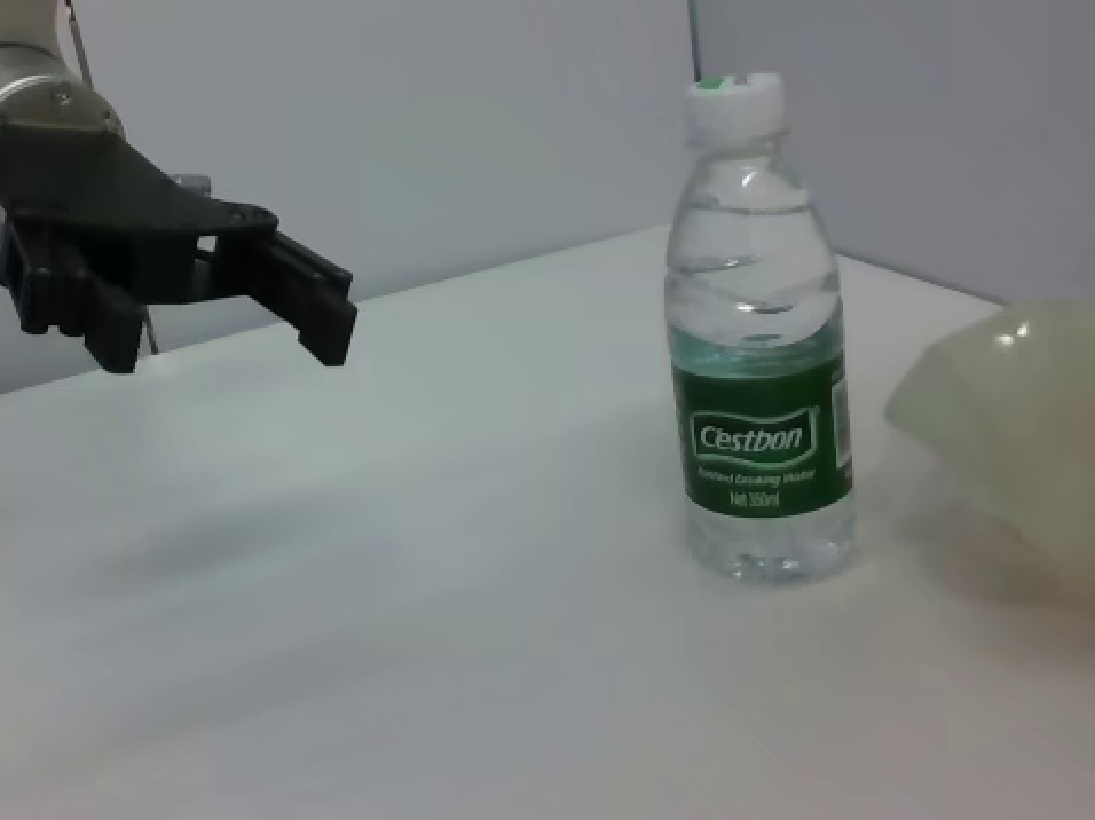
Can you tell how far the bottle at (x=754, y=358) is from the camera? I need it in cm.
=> Along the camera's viewing axis, the bottle at (x=754, y=358) is 47.3 cm out.
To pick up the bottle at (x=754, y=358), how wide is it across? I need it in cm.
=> The width across the bottle at (x=754, y=358) works out to 5.9 cm.
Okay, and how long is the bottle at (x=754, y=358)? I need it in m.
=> Physically, the bottle at (x=754, y=358) is about 0.182 m in length.
